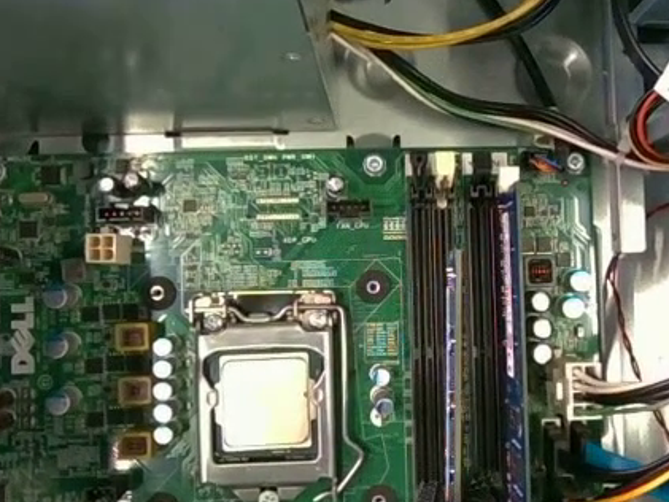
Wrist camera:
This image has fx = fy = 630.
What's the grasp width for the CPU socket (cm)? -> That'd be about 4.8 cm.
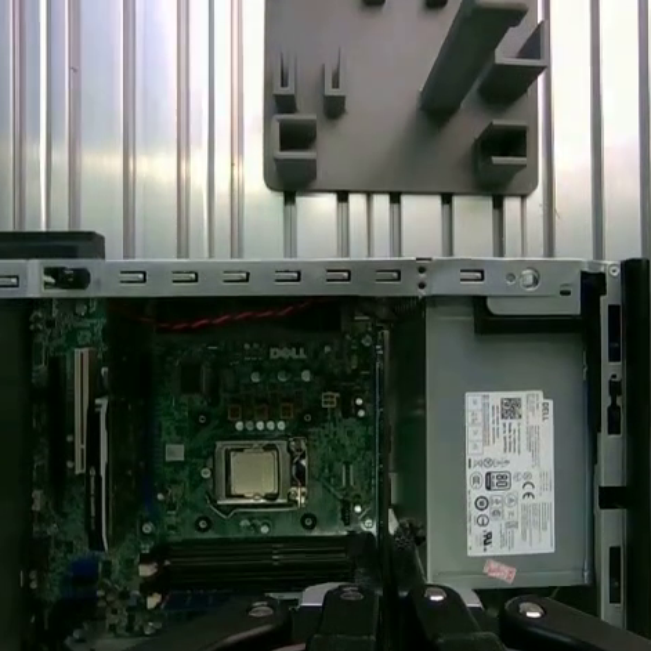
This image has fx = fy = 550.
What's the grasp width for the processor socket (cm)? -> That'd be about 5.1 cm.
